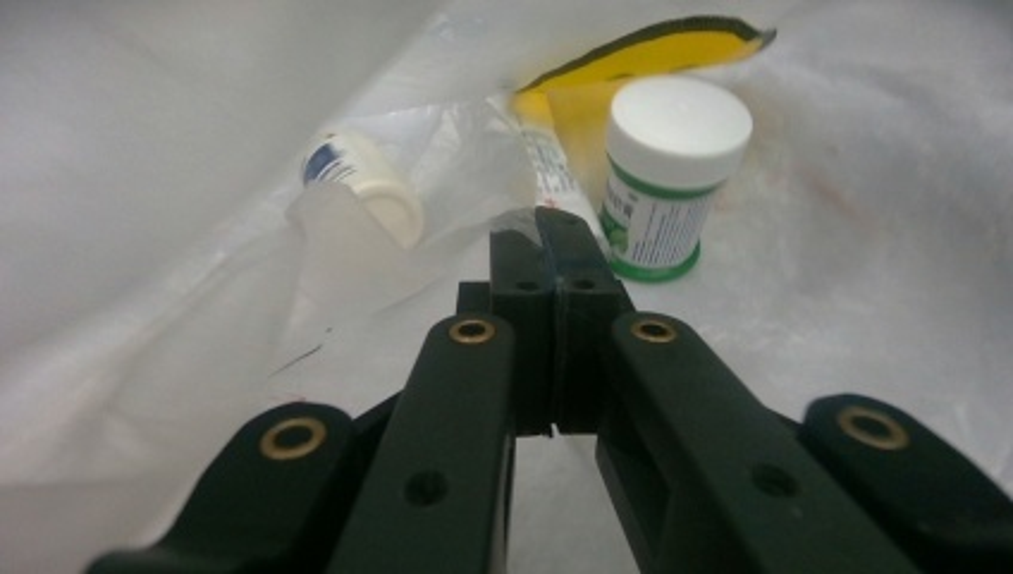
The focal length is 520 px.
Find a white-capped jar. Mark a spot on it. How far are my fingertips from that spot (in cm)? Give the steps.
Where the fingertips would meet: pixel (530, 264), depth ≈ 10.8 cm
White-capped jar: pixel (679, 123), depth ≈ 15.3 cm
Ahead = object depth - fingertip depth = 15.3 - 10.8 = 4.5 cm
Right of the fingertips ≈ 4.6 cm
Down from the fingertips ≈ -4.4 cm
Straight-line distance = √(ahead² + right² + down²) = √(4.5² + 4.6² + (-4.4)²) = 7.8 cm
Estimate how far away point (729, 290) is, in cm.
17.7
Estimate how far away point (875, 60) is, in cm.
27.1
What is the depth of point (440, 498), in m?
0.05
